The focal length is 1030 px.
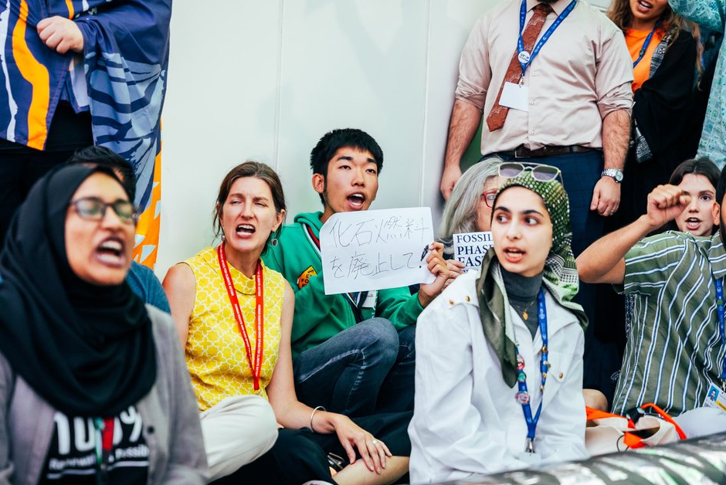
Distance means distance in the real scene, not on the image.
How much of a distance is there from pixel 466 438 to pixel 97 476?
1190 millimetres

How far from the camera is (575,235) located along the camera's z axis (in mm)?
4572

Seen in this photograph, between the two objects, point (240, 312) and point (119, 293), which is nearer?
point (119, 293)

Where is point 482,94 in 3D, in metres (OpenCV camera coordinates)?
(0.59, -0.74, 5.13)

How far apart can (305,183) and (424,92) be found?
2.92ft

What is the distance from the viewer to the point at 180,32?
4319 millimetres

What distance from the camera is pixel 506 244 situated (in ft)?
9.65

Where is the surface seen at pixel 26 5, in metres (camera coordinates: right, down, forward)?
(-0.94, -0.66, 2.88)

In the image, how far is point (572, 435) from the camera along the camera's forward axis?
9.88 feet

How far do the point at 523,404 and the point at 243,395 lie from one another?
2.62 ft

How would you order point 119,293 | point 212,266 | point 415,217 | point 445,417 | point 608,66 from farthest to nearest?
point 608,66 → point 415,217 → point 212,266 → point 445,417 → point 119,293

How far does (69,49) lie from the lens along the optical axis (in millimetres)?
2904

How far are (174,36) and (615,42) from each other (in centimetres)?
201

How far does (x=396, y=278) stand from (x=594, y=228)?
1.19 metres

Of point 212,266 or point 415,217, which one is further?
point 415,217

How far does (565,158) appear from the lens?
468cm

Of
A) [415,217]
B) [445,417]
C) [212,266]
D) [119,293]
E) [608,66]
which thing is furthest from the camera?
[608,66]

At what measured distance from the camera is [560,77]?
186 inches

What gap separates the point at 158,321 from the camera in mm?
2127

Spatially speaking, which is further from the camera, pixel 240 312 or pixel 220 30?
pixel 220 30

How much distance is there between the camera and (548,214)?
300cm

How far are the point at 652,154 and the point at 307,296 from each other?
193cm

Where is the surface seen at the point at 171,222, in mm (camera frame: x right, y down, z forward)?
(-800, -82, 4289)
